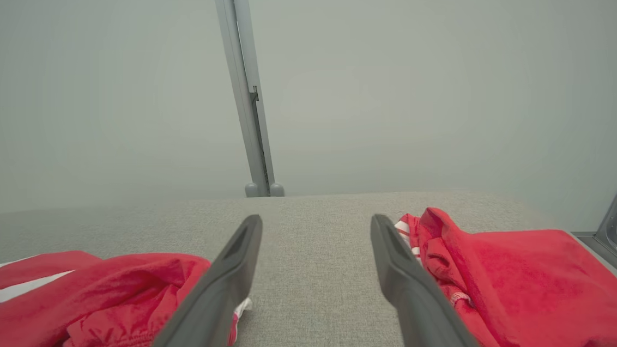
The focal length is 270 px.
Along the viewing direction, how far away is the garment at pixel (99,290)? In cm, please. 18.6 centimeters.
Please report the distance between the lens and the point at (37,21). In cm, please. 64.0 centimeters.
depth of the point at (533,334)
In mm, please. 172 millimeters.
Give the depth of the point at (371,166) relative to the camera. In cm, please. 74.6 centimeters.
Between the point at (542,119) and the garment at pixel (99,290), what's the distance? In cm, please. 89.3 centimeters.
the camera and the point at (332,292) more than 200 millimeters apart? Yes.
